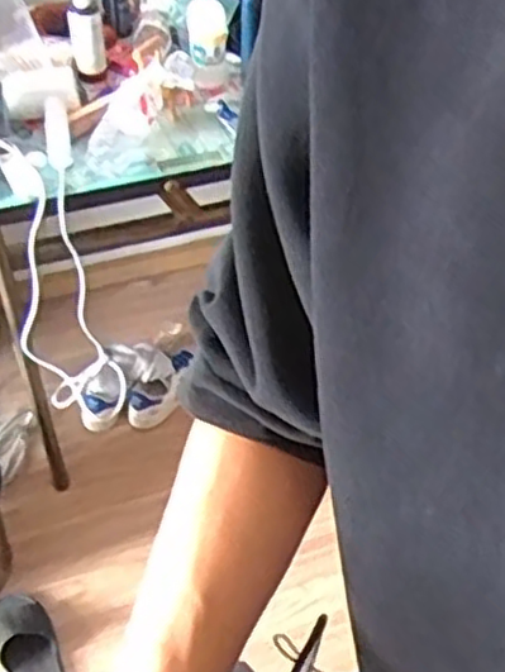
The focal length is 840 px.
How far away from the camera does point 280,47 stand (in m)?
0.32

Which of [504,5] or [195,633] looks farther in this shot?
[195,633]

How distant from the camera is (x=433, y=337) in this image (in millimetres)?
312

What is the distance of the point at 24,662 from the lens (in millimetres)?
1487

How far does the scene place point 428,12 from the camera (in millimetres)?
268

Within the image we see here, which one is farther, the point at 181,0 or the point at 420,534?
the point at 181,0

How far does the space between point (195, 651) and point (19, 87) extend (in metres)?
1.18

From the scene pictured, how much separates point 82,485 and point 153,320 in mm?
493

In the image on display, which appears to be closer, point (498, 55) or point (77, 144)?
point (498, 55)

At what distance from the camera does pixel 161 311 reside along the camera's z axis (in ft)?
7.10

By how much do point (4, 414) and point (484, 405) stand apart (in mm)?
1725

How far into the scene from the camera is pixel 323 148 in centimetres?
30.7

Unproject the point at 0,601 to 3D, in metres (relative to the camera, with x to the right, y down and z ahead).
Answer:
(-0.468, 0.496, 1.578)

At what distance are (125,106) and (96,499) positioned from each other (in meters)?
0.87

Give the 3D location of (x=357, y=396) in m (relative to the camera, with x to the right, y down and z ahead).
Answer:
(0.045, 0.026, 0.351)

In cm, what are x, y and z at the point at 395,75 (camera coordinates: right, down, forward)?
(4.8, -8.8, 28.2)

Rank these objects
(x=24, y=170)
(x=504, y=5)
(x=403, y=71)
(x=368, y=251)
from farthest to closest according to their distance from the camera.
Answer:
(x=24, y=170)
(x=368, y=251)
(x=403, y=71)
(x=504, y=5)

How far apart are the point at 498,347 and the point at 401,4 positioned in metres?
0.12

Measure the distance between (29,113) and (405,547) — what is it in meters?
1.21

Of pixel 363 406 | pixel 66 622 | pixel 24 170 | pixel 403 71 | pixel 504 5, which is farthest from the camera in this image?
pixel 66 622

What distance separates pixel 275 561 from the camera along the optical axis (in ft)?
1.47

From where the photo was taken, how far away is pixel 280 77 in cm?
32.5

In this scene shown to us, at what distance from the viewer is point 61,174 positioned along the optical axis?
1320mm
